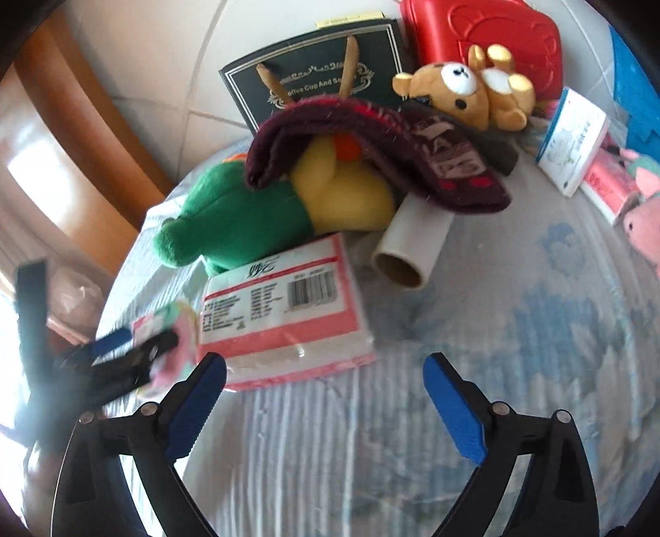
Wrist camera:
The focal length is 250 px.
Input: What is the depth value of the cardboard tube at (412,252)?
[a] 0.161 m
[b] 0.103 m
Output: a
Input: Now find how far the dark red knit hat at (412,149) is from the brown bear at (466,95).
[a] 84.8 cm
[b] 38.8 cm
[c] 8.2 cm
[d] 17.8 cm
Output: d
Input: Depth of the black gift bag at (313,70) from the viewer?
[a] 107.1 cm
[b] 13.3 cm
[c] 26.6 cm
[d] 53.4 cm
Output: c
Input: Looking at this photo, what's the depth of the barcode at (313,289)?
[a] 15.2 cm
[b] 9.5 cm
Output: a
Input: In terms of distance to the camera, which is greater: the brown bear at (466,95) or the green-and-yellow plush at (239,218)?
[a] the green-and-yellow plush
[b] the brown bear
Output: b
